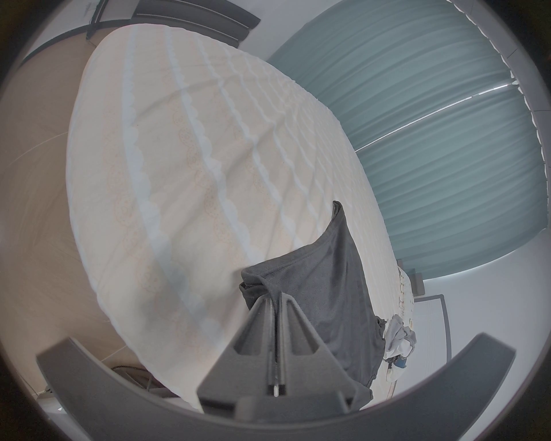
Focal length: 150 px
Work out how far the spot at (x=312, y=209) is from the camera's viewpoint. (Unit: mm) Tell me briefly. Close to 268 millimetres.
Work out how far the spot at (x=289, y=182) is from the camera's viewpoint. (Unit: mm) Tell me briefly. Close to 240 millimetres.
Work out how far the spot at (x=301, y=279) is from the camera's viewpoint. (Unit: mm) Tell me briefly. Close to 183 millimetres.
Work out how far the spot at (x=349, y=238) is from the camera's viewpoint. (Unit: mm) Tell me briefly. Close to 326 millimetres.
